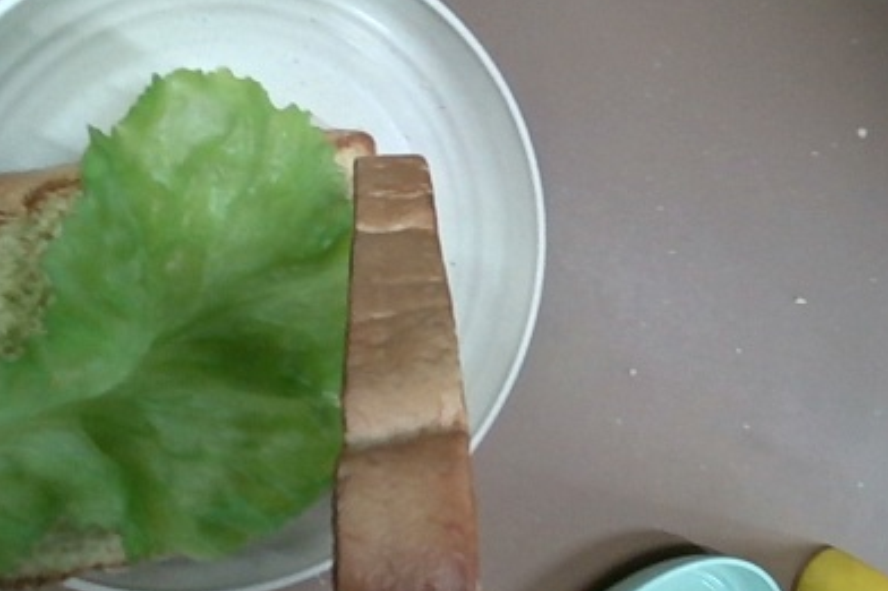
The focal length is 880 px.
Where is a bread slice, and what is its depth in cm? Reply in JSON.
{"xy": [406, 535], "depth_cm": 11.8}
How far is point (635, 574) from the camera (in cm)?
41.9
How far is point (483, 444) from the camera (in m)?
0.356
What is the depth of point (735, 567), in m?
0.445
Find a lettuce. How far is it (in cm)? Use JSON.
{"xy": [171, 417], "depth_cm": 18.4}
